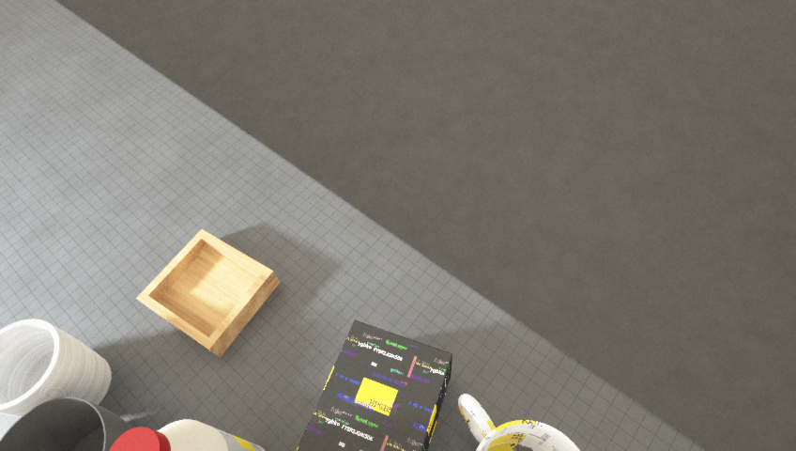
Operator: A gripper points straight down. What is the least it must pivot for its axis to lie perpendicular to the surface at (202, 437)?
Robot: ~66°
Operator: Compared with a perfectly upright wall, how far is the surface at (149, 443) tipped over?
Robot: ~90°
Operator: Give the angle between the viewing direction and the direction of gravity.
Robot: ~33°
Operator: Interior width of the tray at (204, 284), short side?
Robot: ~0.08 metres
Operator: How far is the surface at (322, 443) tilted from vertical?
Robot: ~90°
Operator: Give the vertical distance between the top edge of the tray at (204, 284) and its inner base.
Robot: ~0.02 metres
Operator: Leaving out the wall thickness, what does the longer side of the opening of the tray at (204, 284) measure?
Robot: ~0.09 metres
